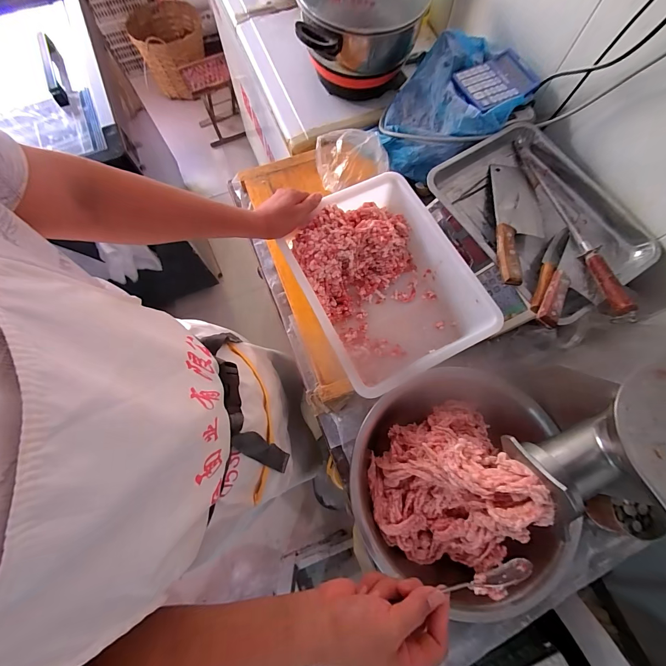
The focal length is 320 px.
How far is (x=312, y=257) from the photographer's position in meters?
0.575

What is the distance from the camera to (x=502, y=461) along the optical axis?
0.404 m

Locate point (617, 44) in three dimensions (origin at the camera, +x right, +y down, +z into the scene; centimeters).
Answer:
(47.4, -47.9, 53.7)

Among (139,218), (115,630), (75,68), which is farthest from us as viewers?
(75,68)

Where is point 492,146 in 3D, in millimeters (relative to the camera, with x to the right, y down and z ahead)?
(343, -401, 696)

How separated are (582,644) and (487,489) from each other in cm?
51.4

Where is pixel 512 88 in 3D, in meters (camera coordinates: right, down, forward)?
(0.385, -0.525, 0.694)

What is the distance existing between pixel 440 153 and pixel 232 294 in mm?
1226

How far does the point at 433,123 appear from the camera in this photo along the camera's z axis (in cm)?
73.2

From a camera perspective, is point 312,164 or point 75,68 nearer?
point 312,164

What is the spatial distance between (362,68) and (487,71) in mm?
278

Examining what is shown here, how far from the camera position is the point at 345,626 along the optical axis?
0.293m

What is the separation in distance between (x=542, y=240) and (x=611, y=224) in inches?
5.96

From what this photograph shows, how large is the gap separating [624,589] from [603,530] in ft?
2.805

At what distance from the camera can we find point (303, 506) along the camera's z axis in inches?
55.73

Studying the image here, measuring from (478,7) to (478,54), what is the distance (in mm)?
258

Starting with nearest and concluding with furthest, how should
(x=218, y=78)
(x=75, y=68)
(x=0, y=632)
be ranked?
(x=0, y=632) → (x=75, y=68) → (x=218, y=78)

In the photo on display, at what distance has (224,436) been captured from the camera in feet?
1.132

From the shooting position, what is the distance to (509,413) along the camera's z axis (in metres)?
0.582

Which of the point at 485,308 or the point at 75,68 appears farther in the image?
the point at 75,68

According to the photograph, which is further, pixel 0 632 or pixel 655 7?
pixel 655 7

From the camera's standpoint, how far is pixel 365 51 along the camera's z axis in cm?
71.3

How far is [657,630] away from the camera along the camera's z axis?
1100mm
